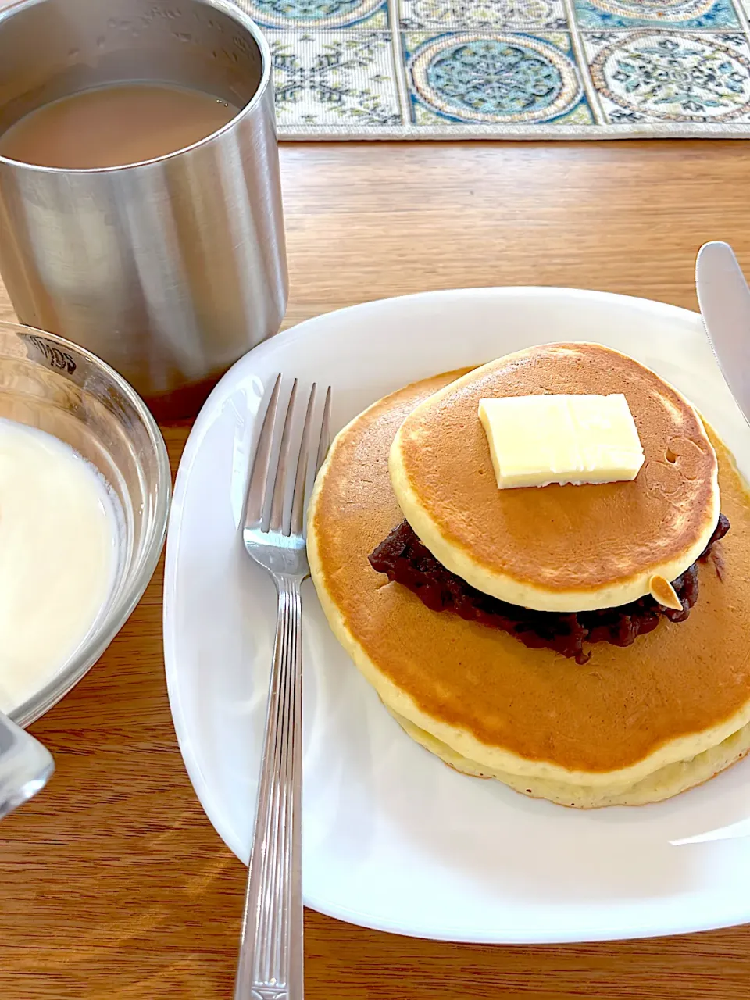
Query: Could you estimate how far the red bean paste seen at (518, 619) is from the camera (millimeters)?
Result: The camera is 354 mm from the red bean paste seen at (518, 619).
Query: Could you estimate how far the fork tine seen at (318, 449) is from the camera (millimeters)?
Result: The camera is 410 mm from the fork tine seen at (318, 449).
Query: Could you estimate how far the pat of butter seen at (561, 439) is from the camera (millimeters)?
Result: The camera is 350 mm from the pat of butter seen at (561, 439).
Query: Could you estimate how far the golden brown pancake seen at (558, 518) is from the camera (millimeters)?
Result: The camera is 348 mm from the golden brown pancake seen at (558, 518).
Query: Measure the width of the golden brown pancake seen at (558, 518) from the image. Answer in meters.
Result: I'd put it at 0.087 m.
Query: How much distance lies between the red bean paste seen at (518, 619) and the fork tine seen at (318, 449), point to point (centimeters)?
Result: Best guess: 9.2 cm.
